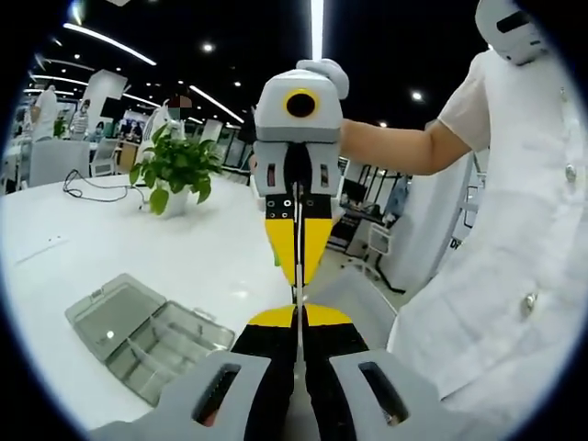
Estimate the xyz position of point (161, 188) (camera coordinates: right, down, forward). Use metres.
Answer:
(-0.449, -0.102, 0.516)

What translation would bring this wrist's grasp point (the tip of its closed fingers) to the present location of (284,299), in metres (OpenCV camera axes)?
(-0.035, 0.124, 0.299)

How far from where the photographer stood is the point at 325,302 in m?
0.331

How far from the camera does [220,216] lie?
796 millimetres

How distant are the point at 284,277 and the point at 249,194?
1.099 m

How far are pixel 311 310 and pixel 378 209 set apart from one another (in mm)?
3517

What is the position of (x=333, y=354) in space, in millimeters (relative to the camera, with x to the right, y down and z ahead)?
(13, 51, 59)

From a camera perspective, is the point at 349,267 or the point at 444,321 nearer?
the point at 444,321

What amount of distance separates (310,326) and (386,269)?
2.776m

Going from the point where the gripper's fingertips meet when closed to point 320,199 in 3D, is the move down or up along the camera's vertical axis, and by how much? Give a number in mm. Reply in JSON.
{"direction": "up", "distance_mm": 74}

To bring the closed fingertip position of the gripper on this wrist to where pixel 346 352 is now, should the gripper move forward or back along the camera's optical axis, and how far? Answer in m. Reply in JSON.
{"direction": "back", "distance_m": 0.055}

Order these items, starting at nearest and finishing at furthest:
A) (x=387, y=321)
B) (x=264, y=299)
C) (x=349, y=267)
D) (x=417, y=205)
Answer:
1. (x=387, y=321)
2. (x=349, y=267)
3. (x=264, y=299)
4. (x=417, y=205)

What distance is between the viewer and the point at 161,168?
1.671 feet

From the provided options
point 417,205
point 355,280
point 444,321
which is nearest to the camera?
point 444,321

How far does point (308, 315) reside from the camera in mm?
93

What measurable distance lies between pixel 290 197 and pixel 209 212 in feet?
2.468

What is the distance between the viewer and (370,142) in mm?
264

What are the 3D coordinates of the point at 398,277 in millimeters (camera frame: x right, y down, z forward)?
(1278, 730, 2167)

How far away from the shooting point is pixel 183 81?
3.359 meters

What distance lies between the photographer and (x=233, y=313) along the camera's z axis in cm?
31.9

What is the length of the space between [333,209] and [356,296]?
0.645 feet

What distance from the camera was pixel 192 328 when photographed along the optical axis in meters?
0.231

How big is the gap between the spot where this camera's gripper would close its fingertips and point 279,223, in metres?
0.062

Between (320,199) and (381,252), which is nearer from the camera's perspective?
(320,199)

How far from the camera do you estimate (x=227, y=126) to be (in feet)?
15.016

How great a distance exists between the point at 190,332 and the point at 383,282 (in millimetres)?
2689

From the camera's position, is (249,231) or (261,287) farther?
(249,231)
